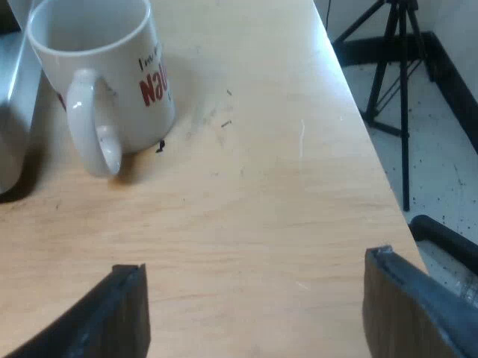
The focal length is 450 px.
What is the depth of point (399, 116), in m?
1.387
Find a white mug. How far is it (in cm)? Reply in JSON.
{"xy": [104, 71], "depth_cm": 29.2}
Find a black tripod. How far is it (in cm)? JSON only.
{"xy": [404, 74], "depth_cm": 118.8}
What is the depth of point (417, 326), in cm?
8.8
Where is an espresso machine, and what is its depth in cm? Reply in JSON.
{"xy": [11, 112], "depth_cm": 32.4}
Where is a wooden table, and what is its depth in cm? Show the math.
Pixel: (254, 194)
Edges: (23, 179), (387, 179)
Span in pixels = 387 - 23 = 364 px
Physical span ≈ 27.2 cm
Depth = focal length × physical span / span in pixels = 450 × 27.2 / 364 = 33.6 cm
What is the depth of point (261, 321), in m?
0.276
